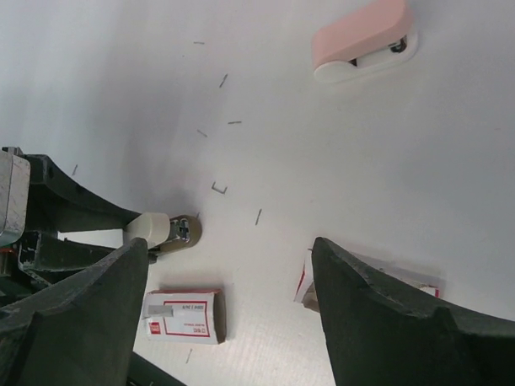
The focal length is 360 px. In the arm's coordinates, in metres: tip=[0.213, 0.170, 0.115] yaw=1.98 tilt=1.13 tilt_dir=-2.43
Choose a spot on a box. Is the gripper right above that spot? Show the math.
Box: pixel (182, 313)
Spot straight below the gripper: (317, 249)
Error right in the image ~ -0.099 m
Error up in the image ~ -0.048 m
Image right, in the arm's axes = (cos(yaw), sin(yaw)) = (cos(1.98), sin(1.98)) = (-0.398, 0.917)
Image up, in the arm's axes = (-sin(yaw), cos(yaw)) = (-0.917, -0.398)
Move = error right * image right + error up * image up = -0.099 * (-0.398, 0.917) + (-0.048) * (-0.917, -0.398) = (0.083, -0.072) m
Target = tip + move = (0.213, 0.170) + (0.083, -0.072) = (0.296, 0.098) m
Distance to move = sqrt(0.083**2 + (-0.072)**2) = 0.110 m
Lined up (within 0.02 m)? 0.110 >= 0.02, so no
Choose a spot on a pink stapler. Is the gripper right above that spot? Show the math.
Pink stapler: pixel (366, 42)
Spot straight below the gripper: (317, 249)
Error right in the image ~ 0.045 m
Error up in the image ~ 0.121 m
Image right, in the arm's axes = (cos(yaw), sin(yaw)) = (cos(1.98), sin(1.98)) = (-0.398, 0.917)
Image up, in the arm's axes = (-sin(yaw), cos(yaw)) = (-0.917, -0.398)
Move = error right * image right + error up * image up = 0.045 * (-0.398, 0.917) + 0.121 * (-0.917, -0.398) = (-0.129, -0.007) m
Target = tip + move = (0.213, 0.170) + (-0.129, -0.007) = (0.084, 0.163) m
Distance to move = sqrt((-0.129)**2 + (-0.007)**2) = 0.129 m
Lined up (within 0.02 m)? 0.129 >= 0.02, so no
